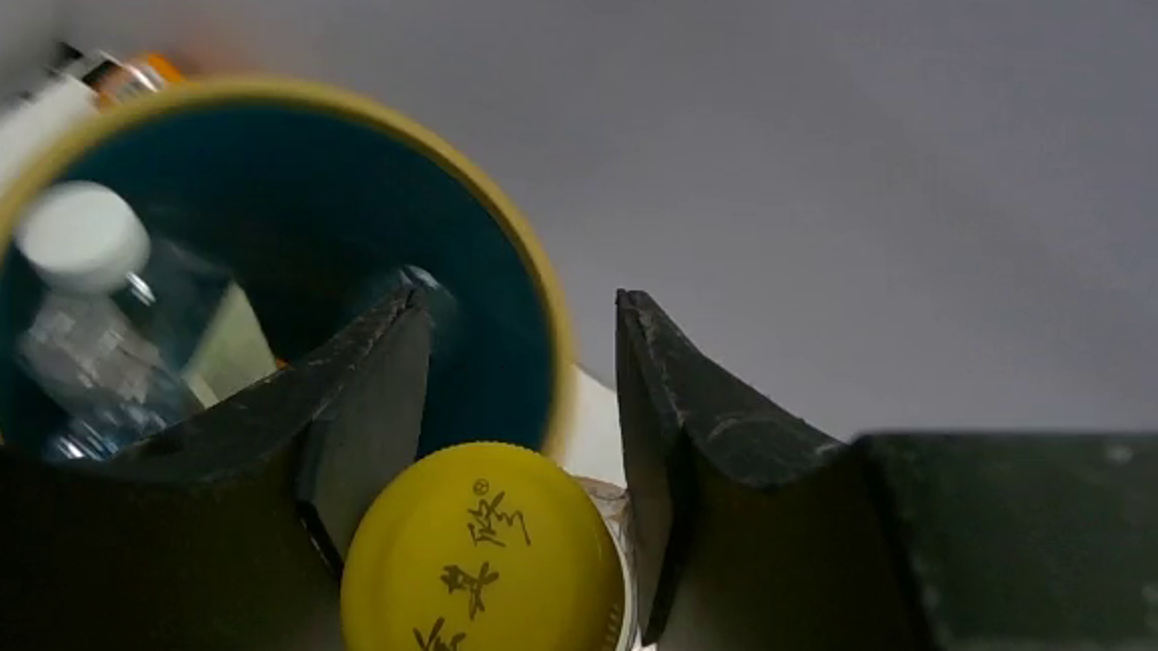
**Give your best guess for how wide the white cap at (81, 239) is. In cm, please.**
4.6

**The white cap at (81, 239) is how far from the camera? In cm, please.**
29.4

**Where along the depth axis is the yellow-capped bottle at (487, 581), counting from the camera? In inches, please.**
3.3

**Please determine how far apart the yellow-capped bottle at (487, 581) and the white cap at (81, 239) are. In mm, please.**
271

